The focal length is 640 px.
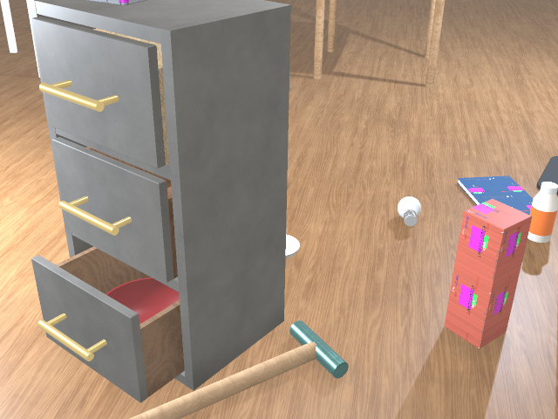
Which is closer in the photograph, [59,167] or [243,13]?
[243,13]

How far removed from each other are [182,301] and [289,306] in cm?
27.3

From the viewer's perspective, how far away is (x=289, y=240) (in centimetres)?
119.9

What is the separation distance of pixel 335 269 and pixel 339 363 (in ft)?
0.915

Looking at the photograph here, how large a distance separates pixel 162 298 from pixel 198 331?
17.7cm

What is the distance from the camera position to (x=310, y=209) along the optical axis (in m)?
1.341

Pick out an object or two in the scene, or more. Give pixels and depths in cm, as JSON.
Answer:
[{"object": "bottle", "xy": [543, 213], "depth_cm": 120.2}, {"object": "box", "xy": [486, 271], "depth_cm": 89.8}, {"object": "hammer", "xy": [255, 375], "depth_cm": 86.5}]

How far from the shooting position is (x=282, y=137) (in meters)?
0.850

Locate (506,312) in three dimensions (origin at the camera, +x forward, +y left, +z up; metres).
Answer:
(0.960, -0.345, -0.155)

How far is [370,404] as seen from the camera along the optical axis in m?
0.850

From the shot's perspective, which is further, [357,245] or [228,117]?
[357,245]

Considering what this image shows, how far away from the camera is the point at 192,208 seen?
75.2cm

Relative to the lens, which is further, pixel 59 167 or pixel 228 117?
pixel 59 167

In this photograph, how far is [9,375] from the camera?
89.2 cm

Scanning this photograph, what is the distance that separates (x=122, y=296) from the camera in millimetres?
977

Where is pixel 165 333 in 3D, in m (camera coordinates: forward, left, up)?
(0.824, 0.146, -0.159)

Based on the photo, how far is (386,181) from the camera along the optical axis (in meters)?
1.468

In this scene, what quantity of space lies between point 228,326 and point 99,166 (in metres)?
0.280
